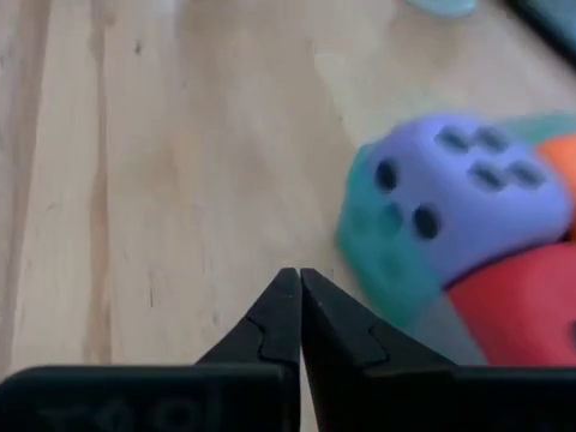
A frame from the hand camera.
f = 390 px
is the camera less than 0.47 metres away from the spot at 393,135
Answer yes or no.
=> Yes
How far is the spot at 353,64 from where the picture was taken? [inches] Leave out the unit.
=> 15.0
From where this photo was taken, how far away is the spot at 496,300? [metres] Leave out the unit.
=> 0.159
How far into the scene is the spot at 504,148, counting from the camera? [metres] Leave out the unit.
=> 0.201
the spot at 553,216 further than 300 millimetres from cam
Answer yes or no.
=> No
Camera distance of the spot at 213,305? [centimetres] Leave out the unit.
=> 21.3
